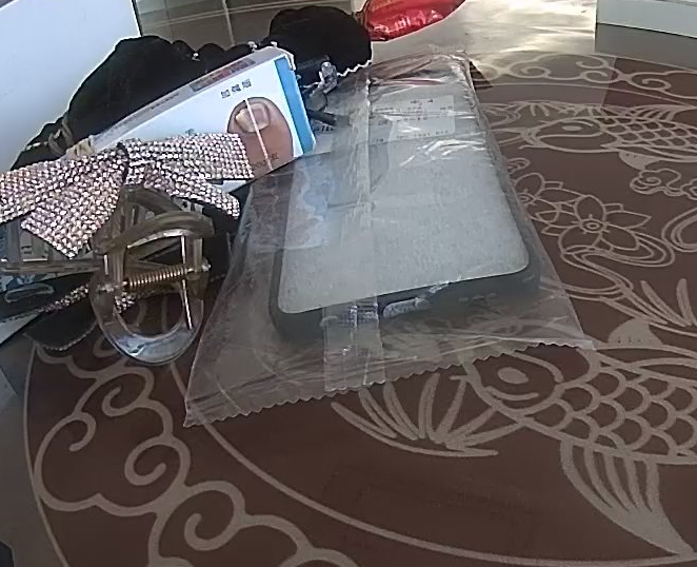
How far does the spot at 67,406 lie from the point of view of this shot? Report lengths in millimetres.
181 millimetres
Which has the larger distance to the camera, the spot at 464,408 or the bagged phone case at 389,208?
the bagged phone case at 389,208
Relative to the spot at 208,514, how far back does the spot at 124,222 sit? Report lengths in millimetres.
43 millimetres
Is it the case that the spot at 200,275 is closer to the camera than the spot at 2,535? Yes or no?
no
